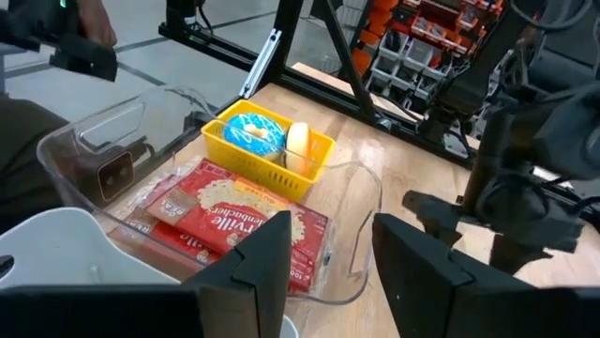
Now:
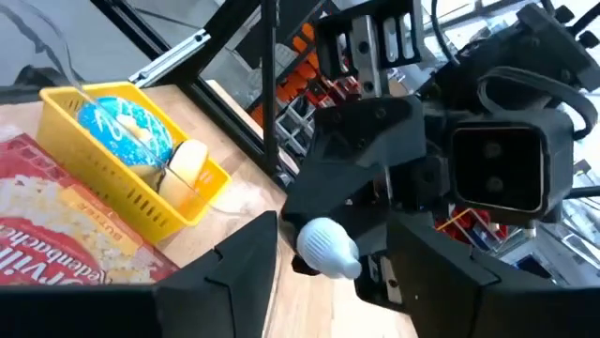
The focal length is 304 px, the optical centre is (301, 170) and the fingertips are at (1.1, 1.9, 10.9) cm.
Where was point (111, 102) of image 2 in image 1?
[236, 120]
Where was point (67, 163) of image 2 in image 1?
[229, 167]
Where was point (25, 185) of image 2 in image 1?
[217, 185]
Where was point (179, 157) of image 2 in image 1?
[290, 139]
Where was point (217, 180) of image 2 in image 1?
[325, 146]
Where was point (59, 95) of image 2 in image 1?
[209, 127]
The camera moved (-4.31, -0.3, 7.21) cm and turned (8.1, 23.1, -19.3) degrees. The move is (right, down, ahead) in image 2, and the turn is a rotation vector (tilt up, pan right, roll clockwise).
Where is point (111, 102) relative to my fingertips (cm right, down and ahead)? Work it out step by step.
Match in image 1: (236, 120)
Lens distortion: small, but the shift is too small to rely on once the turn is undone
Depth by eye ≈ 26.7 cm
Right of the camera ≈ -17.0 cm
Down from the camera ≈ -6.0 cm
From the fingertips = (right, down, depth) - fingertips = (-17.0, -6.0, 26.7) - (1.1, 1.9, 10.9) = (-18.1, -7.9, 15.8) cm
If I closed now, would that point be between the fingertips? no
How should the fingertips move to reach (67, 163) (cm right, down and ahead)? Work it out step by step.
Match in image 1: (229, 167)
Lens distortion: small, but the shift is too small to rely on once the turn is undone
Depth by eye ≈ 23.9 cm
Right of the camera ≈ -18.7 cm
Down from the camera ≈ -0.5 cm
From the fingertips = (right, down, depth) - fingertips = (-18.7, -0.5, 23.9) - (1.1, 1.9, 10.9) = (-19.8, -2.4, 13.0) cm
If I closed now, would that point be between the fingertips? no
